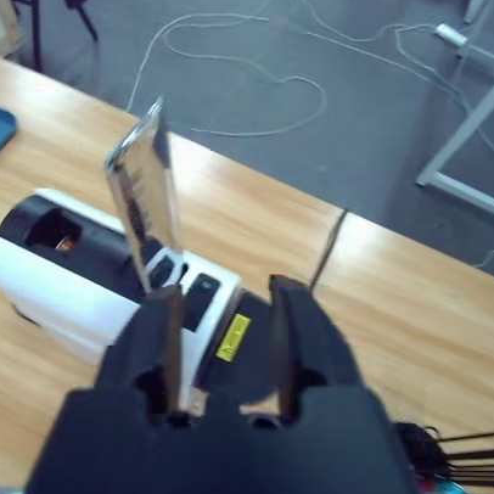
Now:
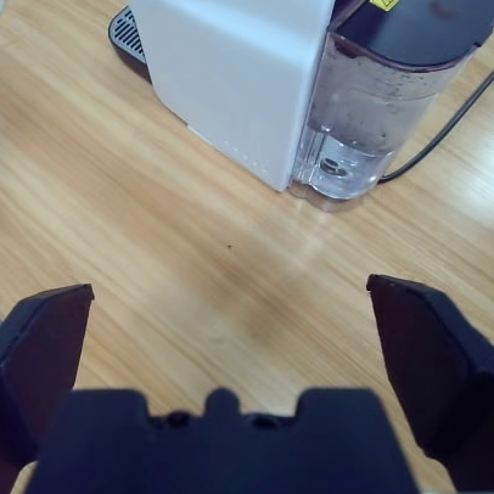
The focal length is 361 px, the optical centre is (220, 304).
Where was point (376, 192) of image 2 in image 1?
hidden
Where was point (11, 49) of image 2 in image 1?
out of view
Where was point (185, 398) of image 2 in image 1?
out of view
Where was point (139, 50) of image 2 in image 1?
hidden
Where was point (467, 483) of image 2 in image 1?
on the gripper
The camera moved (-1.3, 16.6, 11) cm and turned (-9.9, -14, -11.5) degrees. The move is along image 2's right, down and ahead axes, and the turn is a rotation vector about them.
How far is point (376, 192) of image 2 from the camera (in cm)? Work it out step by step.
In image 1: hidden, so can't triangulate
Estimated depth ~ 35.3 cm
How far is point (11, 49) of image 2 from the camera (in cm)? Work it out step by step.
In image 1: out of view, so can't triangulate
Estimated depth ~ 41.8 cm
